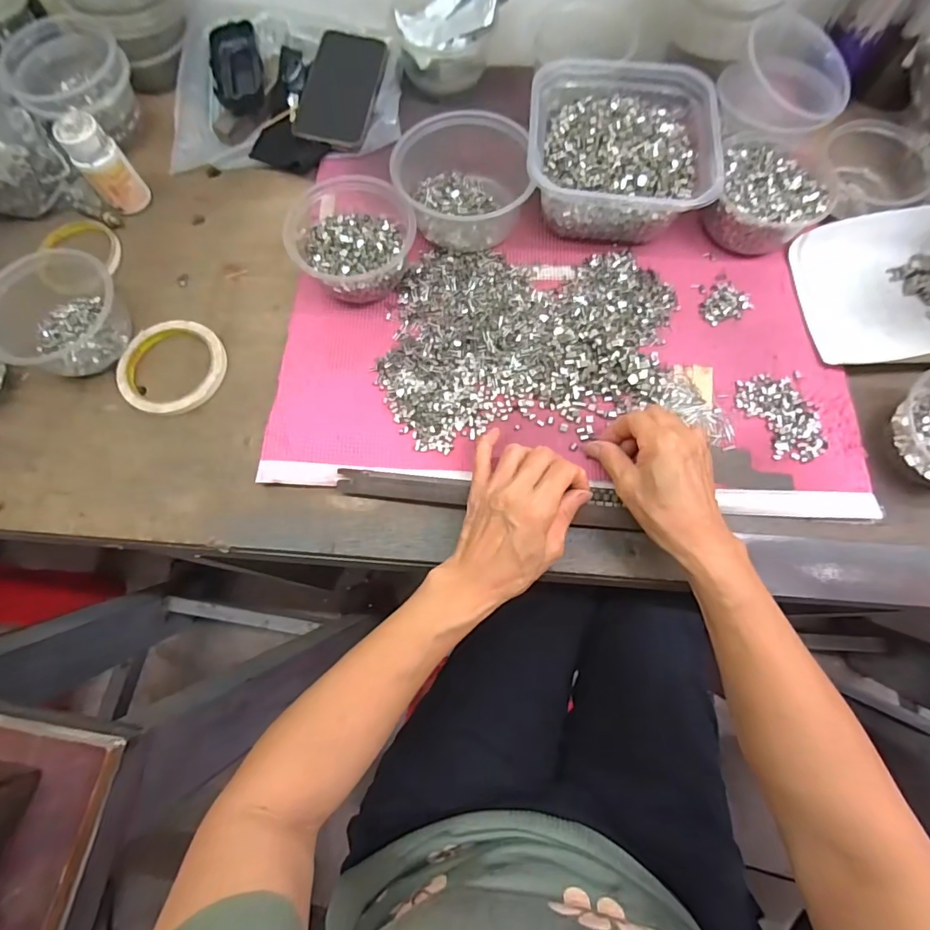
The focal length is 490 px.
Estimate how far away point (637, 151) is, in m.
0.449
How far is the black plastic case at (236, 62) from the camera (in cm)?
55.5
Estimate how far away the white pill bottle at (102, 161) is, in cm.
49.7
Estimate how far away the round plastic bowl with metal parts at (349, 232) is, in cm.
46.2
